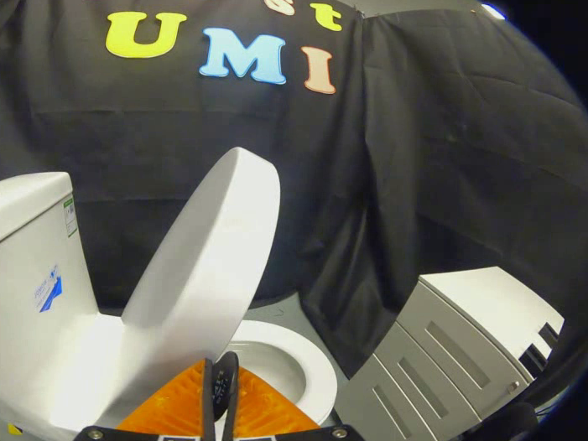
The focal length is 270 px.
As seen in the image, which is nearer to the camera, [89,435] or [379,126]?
[89,435]

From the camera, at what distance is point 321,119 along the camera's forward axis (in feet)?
3.988

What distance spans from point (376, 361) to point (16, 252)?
29.07 inches

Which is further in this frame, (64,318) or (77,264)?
(77,264)

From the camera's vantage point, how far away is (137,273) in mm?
967

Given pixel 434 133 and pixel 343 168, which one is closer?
pixel 434 133

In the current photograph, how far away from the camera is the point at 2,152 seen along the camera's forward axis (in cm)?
53.3

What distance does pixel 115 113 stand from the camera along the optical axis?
30.53 inches

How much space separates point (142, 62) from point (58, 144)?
0.483 meters

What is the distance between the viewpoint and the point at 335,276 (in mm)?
1297

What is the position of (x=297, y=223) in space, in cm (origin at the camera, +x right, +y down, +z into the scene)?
(1.7, 1.5, 129.1)

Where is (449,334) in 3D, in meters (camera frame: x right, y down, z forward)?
(0.310, 0.222, 0.416)

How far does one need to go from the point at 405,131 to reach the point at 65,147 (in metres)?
1.347

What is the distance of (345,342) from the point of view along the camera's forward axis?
1145mm

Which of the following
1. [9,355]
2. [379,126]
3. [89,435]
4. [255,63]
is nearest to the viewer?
[89,435]

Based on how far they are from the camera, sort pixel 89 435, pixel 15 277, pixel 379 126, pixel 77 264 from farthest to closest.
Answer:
pixel 379 126 > pixel 77 264 > pixel 15 277 > pixel 89 435

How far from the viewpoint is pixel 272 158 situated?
3.751 ft

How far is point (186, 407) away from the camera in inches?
3.05

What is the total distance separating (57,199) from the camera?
0.271 metres

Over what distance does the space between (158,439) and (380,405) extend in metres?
0.688

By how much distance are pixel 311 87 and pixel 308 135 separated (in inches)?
10.83

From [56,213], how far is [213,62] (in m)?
0.979

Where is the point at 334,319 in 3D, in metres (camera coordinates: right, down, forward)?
(0.214, 0.528, 1.239)
